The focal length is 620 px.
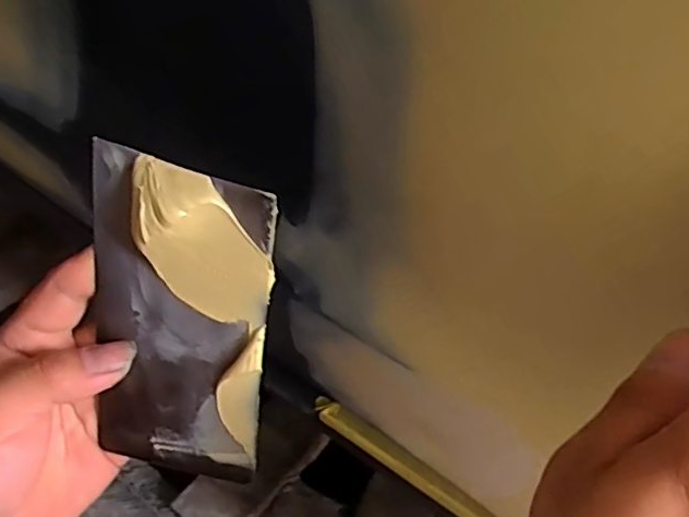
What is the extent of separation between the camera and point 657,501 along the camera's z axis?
6.60 inches

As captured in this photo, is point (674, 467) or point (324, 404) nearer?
point (674, 467)

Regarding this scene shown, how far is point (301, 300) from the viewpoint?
41.4 cm

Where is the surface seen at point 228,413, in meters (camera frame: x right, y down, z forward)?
(-0.048, 0.064, 0.256)

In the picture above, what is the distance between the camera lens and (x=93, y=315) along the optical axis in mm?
264

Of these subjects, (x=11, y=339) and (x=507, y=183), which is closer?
(x=11, y=339)

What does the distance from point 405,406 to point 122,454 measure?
228mm

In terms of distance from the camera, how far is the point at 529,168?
18.79 inches

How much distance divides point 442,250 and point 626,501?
0.36m

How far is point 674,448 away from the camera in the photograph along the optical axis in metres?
0.17

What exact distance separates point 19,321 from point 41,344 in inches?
0.51

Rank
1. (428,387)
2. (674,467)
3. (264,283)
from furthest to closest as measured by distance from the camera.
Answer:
(428,387), (264,283), (674,467)

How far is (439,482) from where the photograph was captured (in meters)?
0.47

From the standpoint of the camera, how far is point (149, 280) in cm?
24.7

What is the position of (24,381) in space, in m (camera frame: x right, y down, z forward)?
(-0.120, 0.046, 0.231)

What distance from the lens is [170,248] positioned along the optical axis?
0.24 meters

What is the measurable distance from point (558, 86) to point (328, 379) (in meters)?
0.27

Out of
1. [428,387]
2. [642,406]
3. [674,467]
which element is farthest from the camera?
[428,387]

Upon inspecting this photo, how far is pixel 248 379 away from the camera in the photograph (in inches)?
9.78

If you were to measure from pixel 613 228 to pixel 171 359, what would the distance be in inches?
14.78

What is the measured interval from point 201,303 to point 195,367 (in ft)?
0.09

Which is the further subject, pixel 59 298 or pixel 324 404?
pixel 324 404

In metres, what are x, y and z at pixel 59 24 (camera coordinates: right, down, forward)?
(-0.187, -0.154, 0.405)
